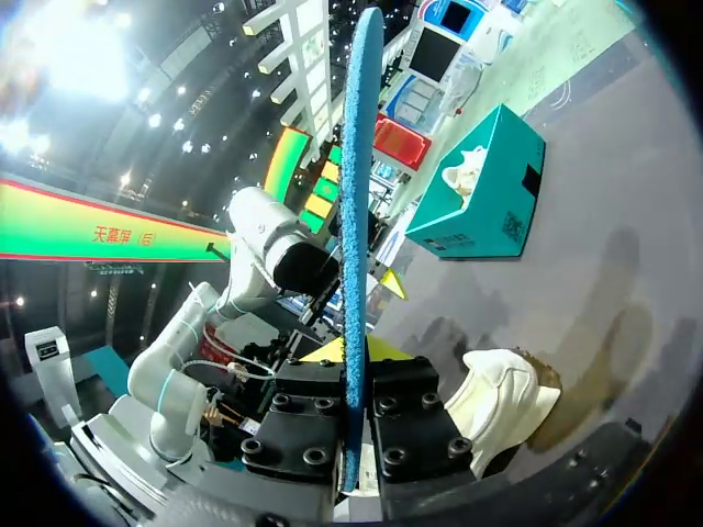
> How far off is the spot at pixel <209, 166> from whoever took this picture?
The spot at pixel <209, 166> sits about 5.20 m away.
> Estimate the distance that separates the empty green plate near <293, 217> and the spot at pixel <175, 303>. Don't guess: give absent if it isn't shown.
absent
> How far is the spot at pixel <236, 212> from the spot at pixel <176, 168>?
About 6.08 m apart.
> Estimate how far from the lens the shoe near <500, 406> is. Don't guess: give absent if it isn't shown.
Its depth is about 0.14 m.
